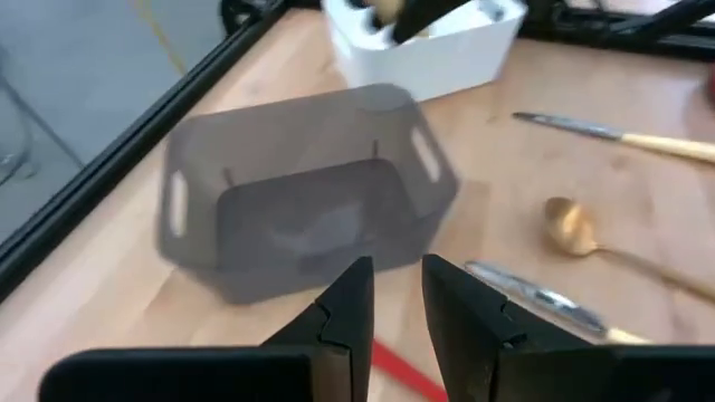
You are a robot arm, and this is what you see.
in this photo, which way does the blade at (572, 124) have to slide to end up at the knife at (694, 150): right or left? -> right
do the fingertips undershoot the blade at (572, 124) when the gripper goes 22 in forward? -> no
